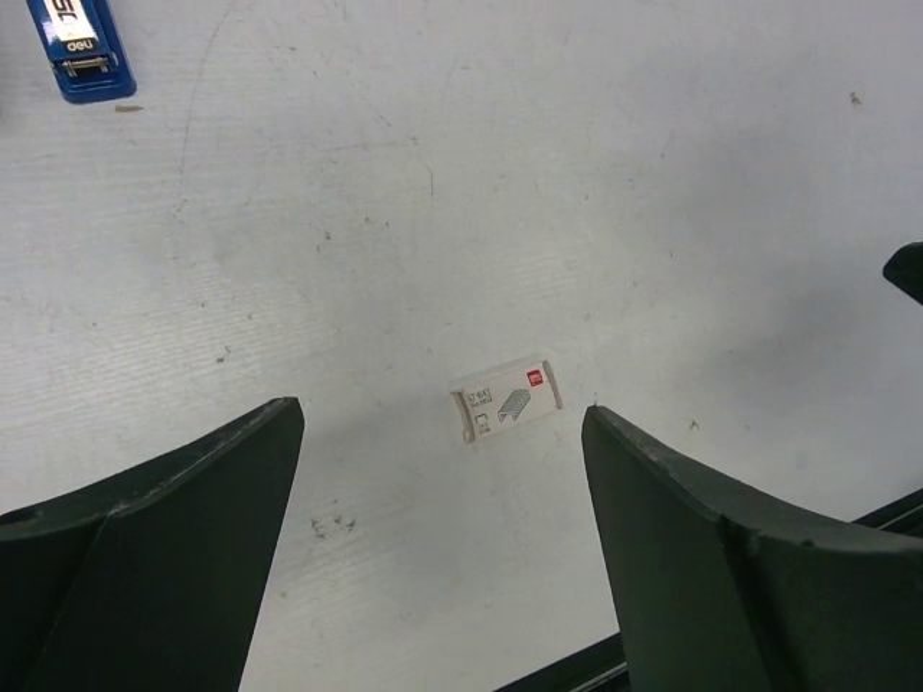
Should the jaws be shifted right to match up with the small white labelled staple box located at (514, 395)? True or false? True.
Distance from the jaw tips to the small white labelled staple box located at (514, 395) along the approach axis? 11.0 cm.
